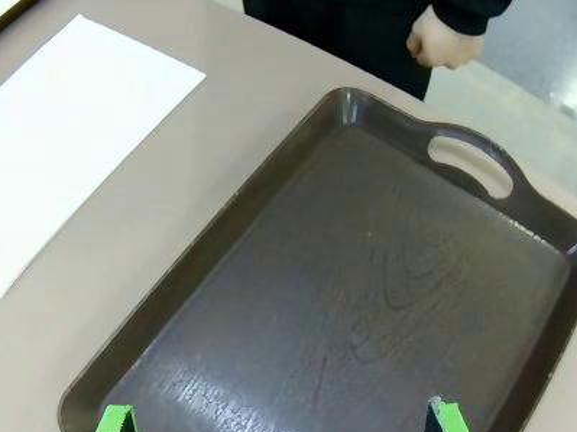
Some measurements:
Operator: Depth reading at point (528,400)?
(A) 15.9 centimetres
(B) 34.2 centimetres
(C) 23.3 centimetres
Robot: (B) 34.2 centimetres
Operator: Camera-to-point (298,149) range?
(A) 45.3 centimetres
(B) 17.7 centimetres
(C) 28.3 centimetres
(D) 72.5 centimetres
Robot: (A) 45.3 centimetres
Operator: How far would I have to move to get from point (287,289) to point (356,239) in a straight line?
(A) 7.1 centimetres
(B) 1.8 centimetres
(C) 3.6 centimetres
Robot: (A) 7.1 centimetres
Operator: how far point (528,400) from point (143,302)
(A) 14.3 centimetres
(B) 29.9 centimetres
Robot: (B) 29.9 centimetres
